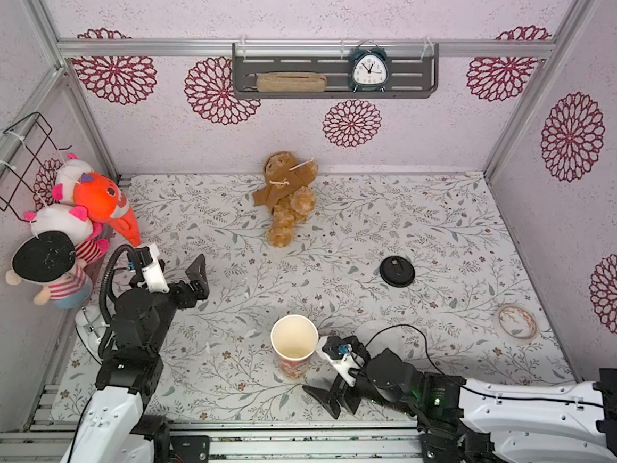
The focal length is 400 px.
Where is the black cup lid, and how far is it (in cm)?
(396, 271), 100.7 cm
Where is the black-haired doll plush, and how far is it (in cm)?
(51, 259), 78.4 cm
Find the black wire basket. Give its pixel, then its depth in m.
(11, 179), 0.768 m
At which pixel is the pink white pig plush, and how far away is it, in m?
(62, 215), 0.858 m
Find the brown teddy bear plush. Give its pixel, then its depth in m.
(287, 188), 1.091 m
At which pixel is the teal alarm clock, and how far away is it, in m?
(369, 70), 0.916 m
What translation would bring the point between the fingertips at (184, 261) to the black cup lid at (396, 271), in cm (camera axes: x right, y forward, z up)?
48.8, 20.1, -4.9
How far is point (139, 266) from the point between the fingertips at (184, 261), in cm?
15.3
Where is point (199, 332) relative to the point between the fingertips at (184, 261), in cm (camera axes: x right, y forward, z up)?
0.5, 11.1, -17.6
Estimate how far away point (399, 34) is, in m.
0.94
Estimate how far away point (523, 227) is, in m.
1.13
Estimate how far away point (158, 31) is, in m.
0.93
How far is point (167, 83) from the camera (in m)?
1.03
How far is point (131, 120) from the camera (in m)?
1.12
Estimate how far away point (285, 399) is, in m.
0.83
